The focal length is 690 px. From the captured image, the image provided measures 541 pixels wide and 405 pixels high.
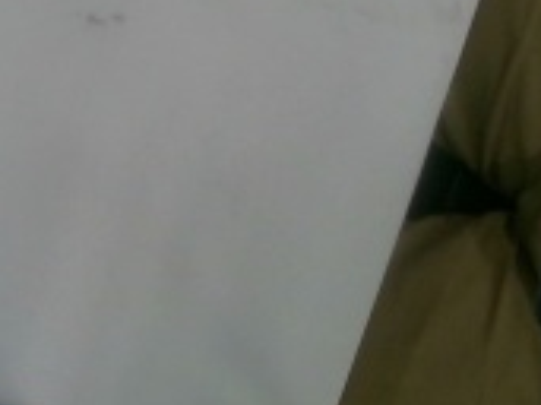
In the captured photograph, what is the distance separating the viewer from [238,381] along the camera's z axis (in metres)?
0.330

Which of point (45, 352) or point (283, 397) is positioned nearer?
point (45, 352)

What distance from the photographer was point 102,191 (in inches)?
11.63

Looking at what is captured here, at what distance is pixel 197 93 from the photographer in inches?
11.75

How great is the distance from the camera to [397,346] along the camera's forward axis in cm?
47.4

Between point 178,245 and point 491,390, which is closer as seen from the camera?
point 178,245

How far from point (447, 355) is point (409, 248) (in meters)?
0.073

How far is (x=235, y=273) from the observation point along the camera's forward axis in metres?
0.319

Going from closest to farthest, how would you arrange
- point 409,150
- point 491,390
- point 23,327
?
1. point 23,327
2. point 409,150
3. point 491,390

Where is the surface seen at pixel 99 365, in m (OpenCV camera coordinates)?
(-0.078, 0.074, 0.310)

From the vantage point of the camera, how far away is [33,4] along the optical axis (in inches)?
10.71

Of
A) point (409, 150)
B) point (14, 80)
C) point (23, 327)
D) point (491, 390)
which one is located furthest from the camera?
point (491, 390)

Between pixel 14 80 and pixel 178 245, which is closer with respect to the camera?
pixel 14 80

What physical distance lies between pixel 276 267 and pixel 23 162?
124mm

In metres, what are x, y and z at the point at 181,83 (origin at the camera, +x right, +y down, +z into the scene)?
(-0.039, -0.052, 0.296)

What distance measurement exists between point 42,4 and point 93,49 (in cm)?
2.8

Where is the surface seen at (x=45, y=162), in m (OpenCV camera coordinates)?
(-0.097, -0.017, 0.286)

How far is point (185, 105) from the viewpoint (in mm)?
298

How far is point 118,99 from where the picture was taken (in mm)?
290

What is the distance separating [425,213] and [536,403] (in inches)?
5.84

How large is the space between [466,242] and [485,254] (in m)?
0.014

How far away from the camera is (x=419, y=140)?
0.330m

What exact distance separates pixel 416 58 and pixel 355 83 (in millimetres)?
30
